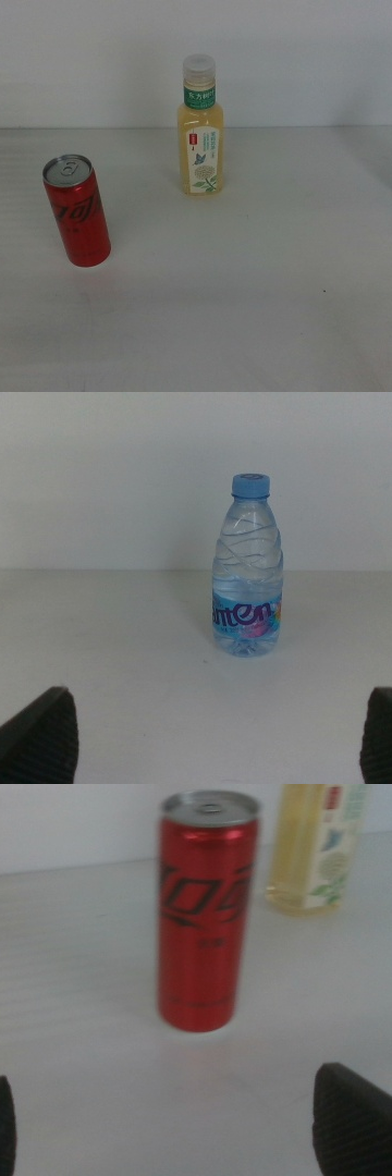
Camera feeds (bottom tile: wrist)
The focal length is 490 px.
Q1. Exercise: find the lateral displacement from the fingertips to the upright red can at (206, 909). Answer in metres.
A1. Right 0.027m.

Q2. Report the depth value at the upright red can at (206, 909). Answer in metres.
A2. 0.272m.

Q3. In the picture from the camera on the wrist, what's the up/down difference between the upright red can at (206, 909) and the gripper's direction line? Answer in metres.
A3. Up 0.011m.

